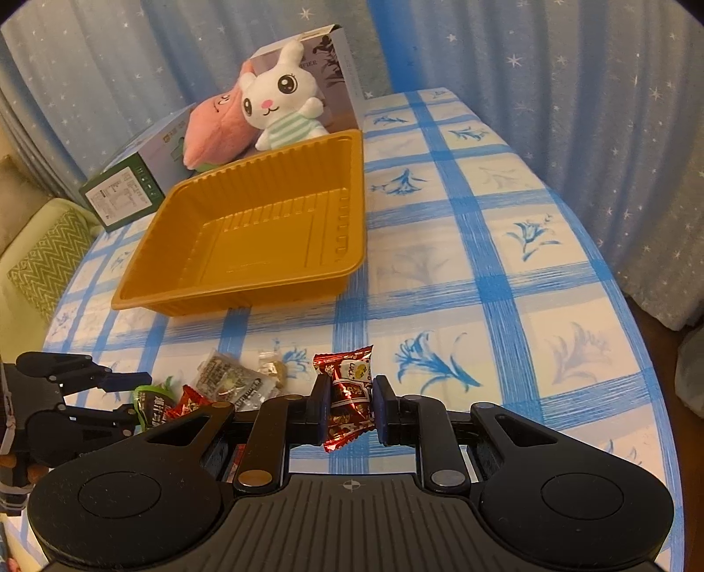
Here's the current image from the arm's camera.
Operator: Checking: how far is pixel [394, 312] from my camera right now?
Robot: It's 269 mm away.
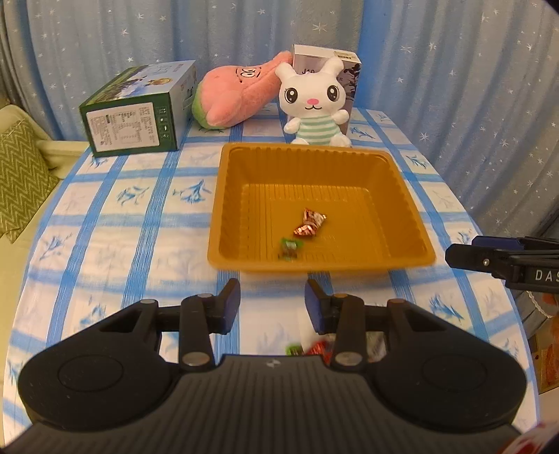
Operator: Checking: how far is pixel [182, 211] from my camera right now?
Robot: It's 381 mm away.
